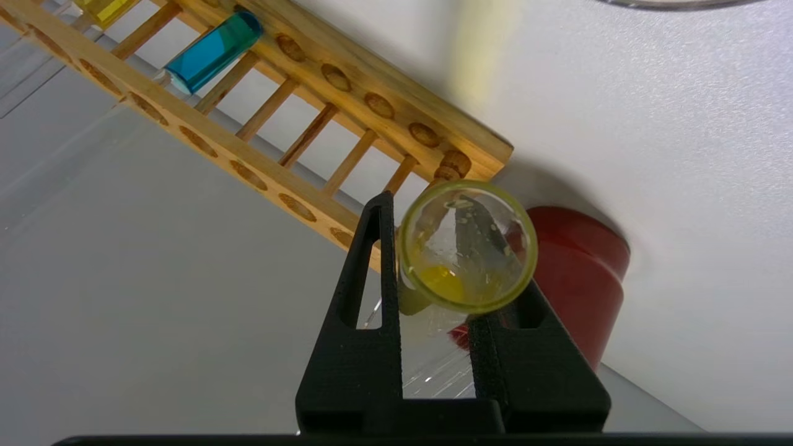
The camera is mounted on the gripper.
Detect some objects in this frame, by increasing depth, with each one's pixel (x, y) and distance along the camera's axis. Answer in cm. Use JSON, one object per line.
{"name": "red cup", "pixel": [582, 265], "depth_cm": 21.1}
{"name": "wooden test tube rack", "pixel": [391, 113], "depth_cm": 22.7}
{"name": "blue liquid test tube", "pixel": [122, 128], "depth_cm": 39.8}

